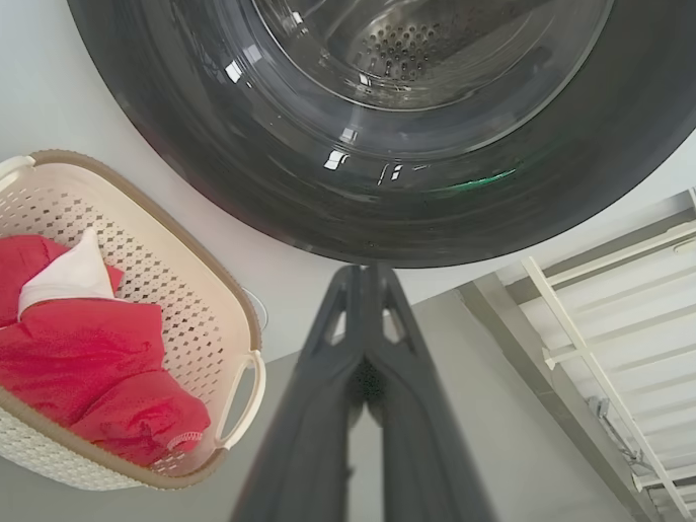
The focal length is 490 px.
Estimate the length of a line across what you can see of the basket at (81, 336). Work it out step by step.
Real size ≈ 23.4 cm
Edges: (1, 455), (166, 214)
Size in pixels = √((166 − 1)² + (455 − 214)²) = 292 px
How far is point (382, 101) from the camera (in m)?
0.45
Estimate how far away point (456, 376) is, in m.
1.34
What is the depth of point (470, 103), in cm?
42.8
